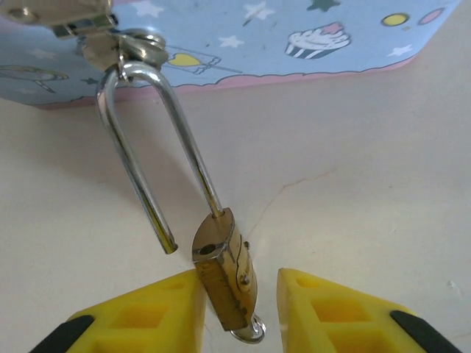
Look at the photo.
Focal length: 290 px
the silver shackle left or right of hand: left
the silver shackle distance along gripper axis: 1.2 cm
